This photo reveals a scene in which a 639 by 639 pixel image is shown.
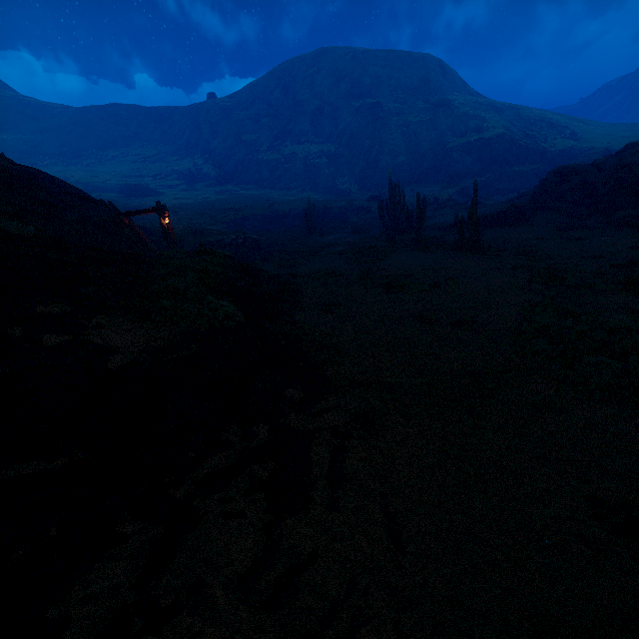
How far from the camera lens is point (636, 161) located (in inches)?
836

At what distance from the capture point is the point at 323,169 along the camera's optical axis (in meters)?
65.1

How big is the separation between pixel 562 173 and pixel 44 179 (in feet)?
119

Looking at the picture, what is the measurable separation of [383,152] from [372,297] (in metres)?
58.2

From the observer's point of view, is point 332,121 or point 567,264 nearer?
point 567,264

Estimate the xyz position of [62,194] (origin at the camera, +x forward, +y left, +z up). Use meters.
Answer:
(15.17, 12.21, 5.95)

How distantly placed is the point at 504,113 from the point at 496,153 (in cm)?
2593

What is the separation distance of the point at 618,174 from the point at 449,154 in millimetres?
38832

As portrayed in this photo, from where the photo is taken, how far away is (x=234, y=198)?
2217 inches

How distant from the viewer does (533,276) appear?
13.4 m

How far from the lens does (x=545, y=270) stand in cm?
1308

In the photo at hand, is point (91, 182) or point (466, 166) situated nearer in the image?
point (466, 166)

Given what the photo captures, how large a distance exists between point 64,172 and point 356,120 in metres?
67.9

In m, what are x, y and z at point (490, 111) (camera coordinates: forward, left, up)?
(69.44, -37.21, 45.24)

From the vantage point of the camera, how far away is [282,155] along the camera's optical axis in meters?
72.0

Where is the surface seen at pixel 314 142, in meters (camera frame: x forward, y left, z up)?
(76.06, 1.31, 42.19)

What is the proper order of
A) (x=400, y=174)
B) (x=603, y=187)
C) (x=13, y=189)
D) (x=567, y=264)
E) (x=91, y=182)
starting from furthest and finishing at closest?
(x=91, y=182)
(x=400, y=174)
(x=603, y=187)
(x=567, y=264)
(x=13, y=189)

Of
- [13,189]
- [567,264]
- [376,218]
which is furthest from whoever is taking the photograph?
[376,218]

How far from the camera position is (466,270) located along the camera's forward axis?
1559cm

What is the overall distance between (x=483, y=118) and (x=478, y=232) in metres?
60.8

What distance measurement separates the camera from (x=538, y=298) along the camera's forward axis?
1115cm

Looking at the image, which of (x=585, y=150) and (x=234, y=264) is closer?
(x=234, y=264)

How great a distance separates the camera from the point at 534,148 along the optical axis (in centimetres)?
5334
